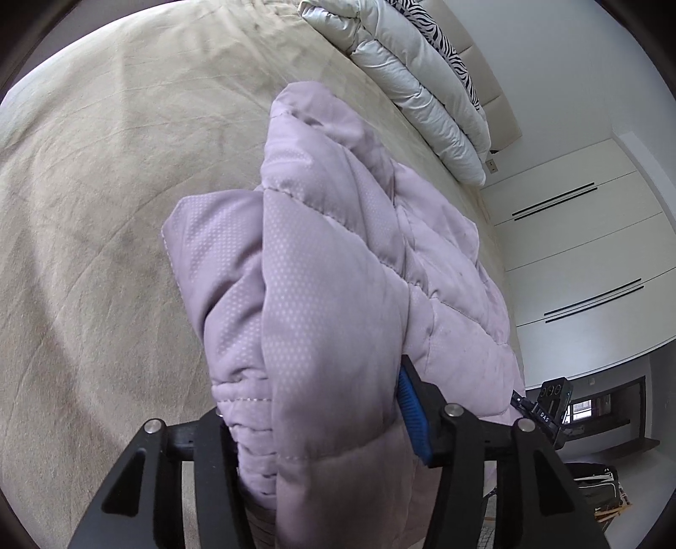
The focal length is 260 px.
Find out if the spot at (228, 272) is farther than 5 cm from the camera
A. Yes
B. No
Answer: A
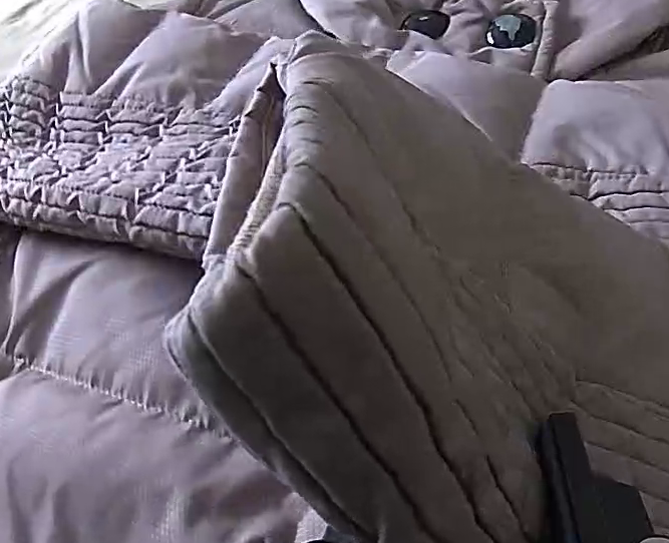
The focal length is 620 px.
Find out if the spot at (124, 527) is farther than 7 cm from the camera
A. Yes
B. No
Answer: A
